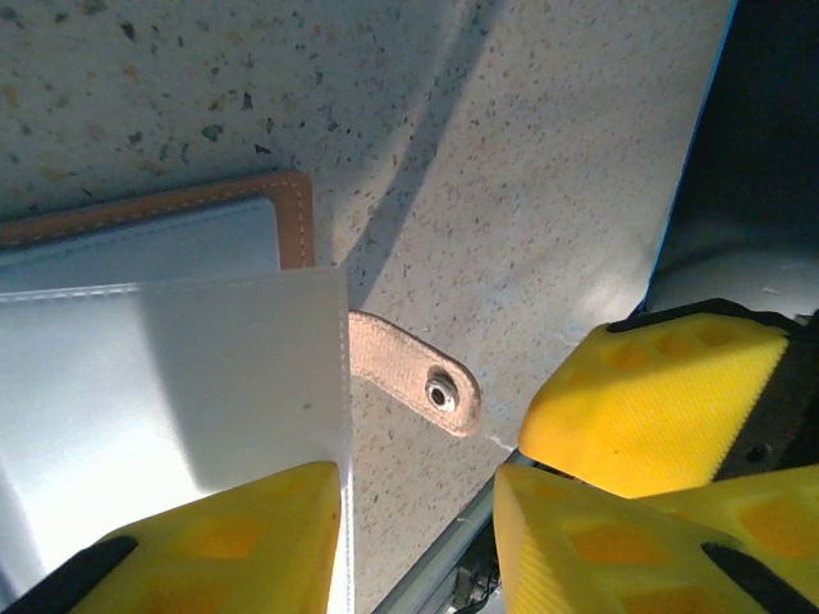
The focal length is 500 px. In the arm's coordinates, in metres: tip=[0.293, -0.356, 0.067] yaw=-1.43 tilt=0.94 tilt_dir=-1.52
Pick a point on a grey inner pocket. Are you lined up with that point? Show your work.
Grey inner pocket: at (166, 384)
Spot straight below the gripper: (260, 392)
Offset right in the picture ≈ -0.018 m
Offset up in the picture ≈ 0.013 m
Picture right, in the arm's axes = (cos(yaw), sin(yaw)) = (cos(-1.43), sin(-1.43)) = (0.140, -0.990)
Picture up, in the arm's axes = (-sin(yaw), cos(yaw)) = (0.990, 0.140)
Move = offset right · picture right + offset up · picture up = -0.018 · (0.140, -0.990) + 0.013 · (0.990, 0.140) = (0.010, 0.020) m
Target = tip + move = (0.293, -0.356) + (0.010, 0.020) = (0.303, -0.336) m
Length of the move = √(0.010² + 0.020²) = 0.022 m
Lined up (within 0.02 m)? 0.022 ≥ 0.02, so no
